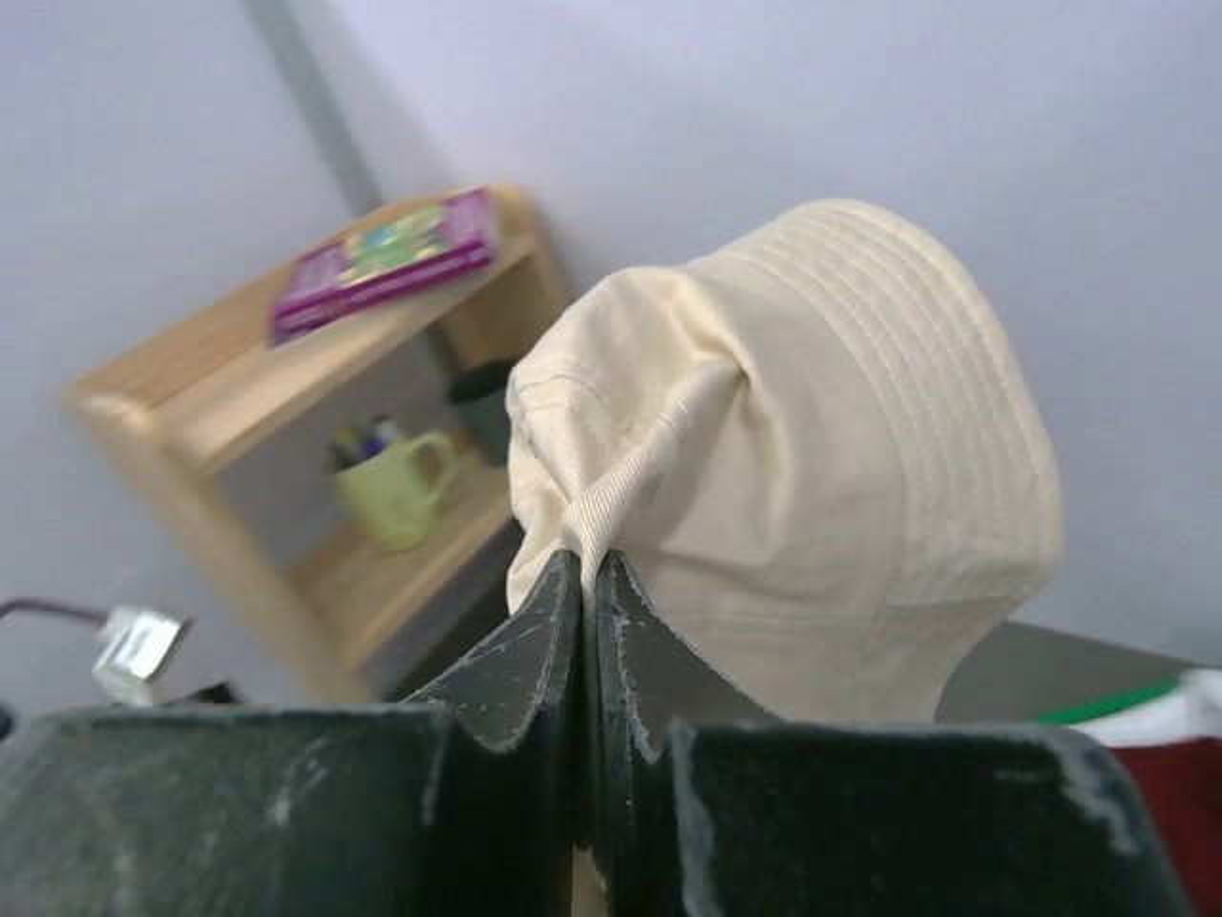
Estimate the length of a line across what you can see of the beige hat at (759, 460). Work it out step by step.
Physical span ≈ 13.2 cm
Opposite edges: (510, 460), (1053, 460)
Span in the image = 1053 − 510 = 543 px
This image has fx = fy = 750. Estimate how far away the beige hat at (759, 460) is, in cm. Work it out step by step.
Depth = focal length × physical span ÷ span in the image = 750 × 13.2 ÷ 543 = 18.2 cm
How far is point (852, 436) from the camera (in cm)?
17.3
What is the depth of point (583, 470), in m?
0.146
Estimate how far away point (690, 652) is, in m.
0.094
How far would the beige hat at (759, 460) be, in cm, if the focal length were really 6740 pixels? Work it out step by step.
Depth = focal length × physical span ÷ span in the image = 6740 × 13.2 ÷ 543 = 163.8 cm
